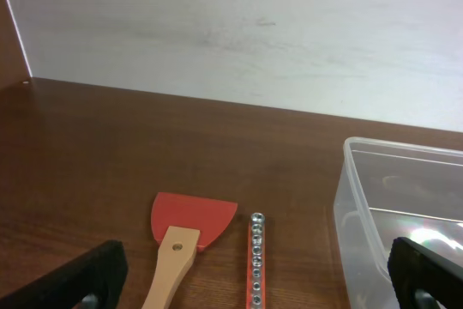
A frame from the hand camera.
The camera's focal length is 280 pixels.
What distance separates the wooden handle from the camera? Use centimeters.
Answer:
27.7
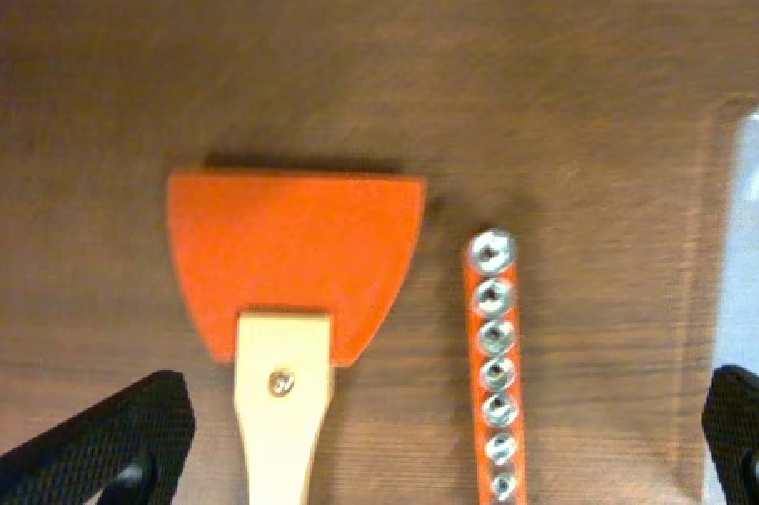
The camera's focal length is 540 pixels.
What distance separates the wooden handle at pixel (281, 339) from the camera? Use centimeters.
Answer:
20.0
